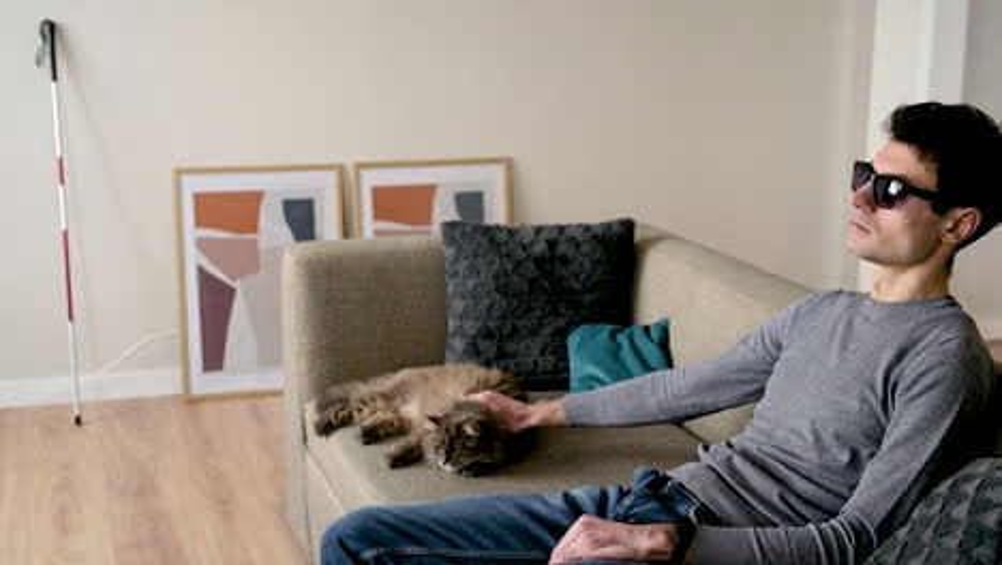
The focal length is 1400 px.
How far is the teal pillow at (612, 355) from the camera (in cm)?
338.1
